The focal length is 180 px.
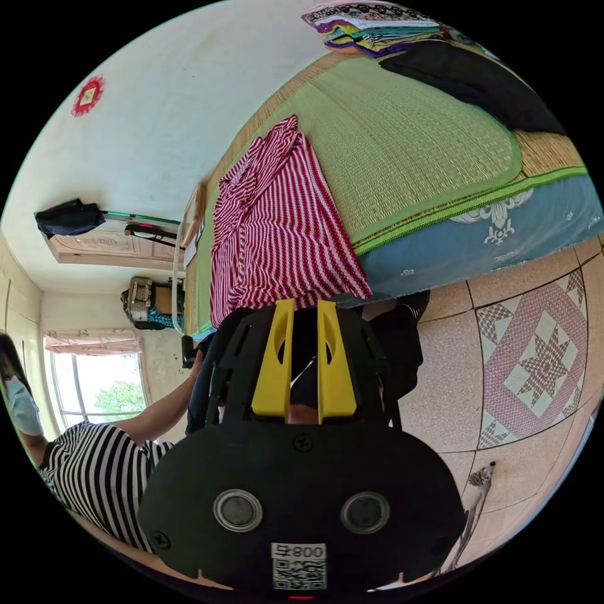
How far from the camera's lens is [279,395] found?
0.208 feet

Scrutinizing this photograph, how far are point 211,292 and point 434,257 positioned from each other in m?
0.545

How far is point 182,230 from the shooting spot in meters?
0.879

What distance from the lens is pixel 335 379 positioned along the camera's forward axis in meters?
0.070

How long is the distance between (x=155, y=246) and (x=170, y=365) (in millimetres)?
1622

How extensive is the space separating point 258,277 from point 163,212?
114.3 cm

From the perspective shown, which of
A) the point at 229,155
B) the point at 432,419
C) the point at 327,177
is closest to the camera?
the point at 327,177

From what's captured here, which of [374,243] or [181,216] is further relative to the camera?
[181,216]

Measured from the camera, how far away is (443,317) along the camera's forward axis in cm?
42.5

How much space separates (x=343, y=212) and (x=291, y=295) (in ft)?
0.439

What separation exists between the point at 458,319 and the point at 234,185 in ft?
2.630

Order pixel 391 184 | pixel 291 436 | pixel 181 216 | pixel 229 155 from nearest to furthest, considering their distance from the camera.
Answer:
pixel 291 436
pixel 391 184
pixel 229 155
pixel 181 216

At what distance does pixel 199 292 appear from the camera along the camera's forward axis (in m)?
0.648

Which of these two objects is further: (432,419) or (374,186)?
(432,419)

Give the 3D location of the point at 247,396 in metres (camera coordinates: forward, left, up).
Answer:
(0.062, 0.022, -0.035)

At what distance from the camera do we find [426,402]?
44.0 centimetres

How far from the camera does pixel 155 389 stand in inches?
68.35

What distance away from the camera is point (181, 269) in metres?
1.640

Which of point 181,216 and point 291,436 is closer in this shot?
point 291,436

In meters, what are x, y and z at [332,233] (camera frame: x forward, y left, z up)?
(0.198, -0.034, 0.088)

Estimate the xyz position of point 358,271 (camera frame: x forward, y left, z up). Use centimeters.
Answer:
(19.6, -6.3, 4.2)

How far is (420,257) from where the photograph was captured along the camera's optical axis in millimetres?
166

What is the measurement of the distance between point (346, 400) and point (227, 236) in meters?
0.499
